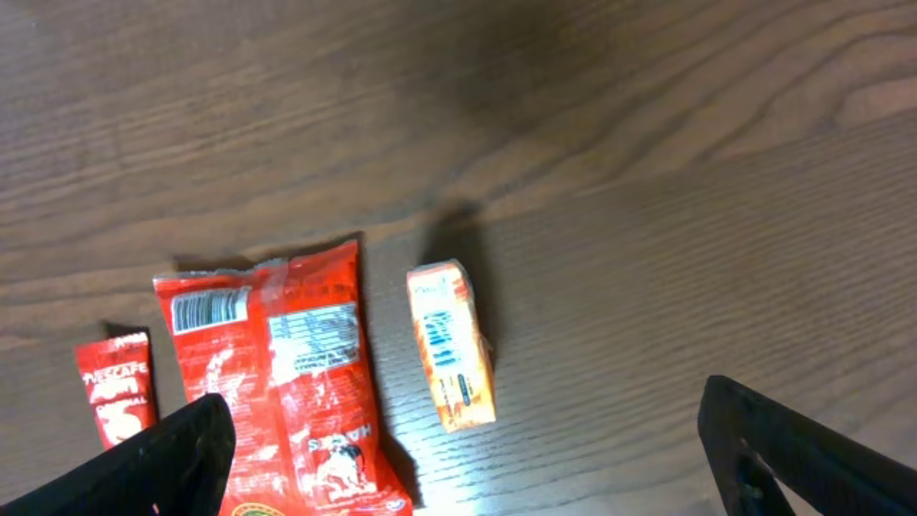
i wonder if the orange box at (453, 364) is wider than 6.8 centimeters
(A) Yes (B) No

B

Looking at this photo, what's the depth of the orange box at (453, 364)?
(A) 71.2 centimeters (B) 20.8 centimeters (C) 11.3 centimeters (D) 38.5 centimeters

B

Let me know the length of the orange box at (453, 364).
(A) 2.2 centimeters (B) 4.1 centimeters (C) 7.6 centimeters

C

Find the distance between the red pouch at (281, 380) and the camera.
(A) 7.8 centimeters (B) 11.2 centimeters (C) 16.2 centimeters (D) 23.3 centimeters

D

